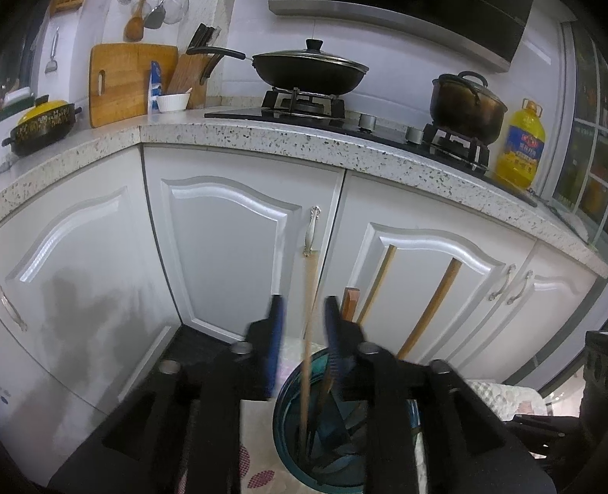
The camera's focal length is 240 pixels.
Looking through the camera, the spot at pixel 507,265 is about 37 cm away.
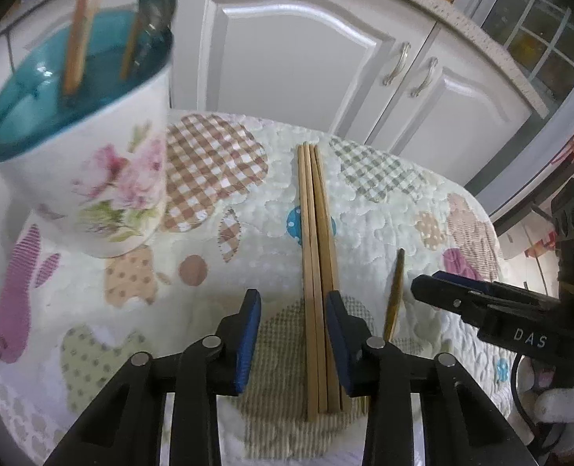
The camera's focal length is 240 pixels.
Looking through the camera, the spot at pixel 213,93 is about 40 cm away.
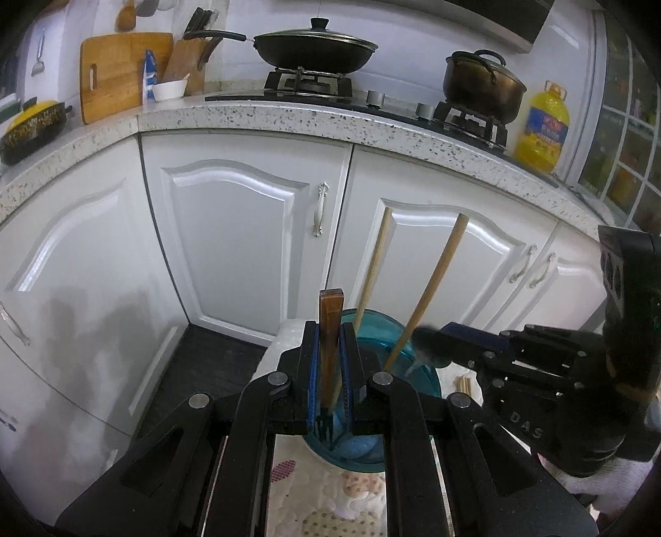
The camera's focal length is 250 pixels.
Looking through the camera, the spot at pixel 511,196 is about 35 cm away.
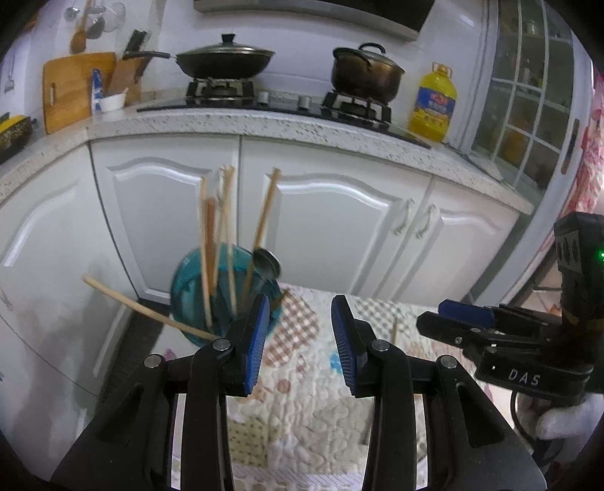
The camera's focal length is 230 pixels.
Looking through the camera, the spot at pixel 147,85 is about 68 cm away.
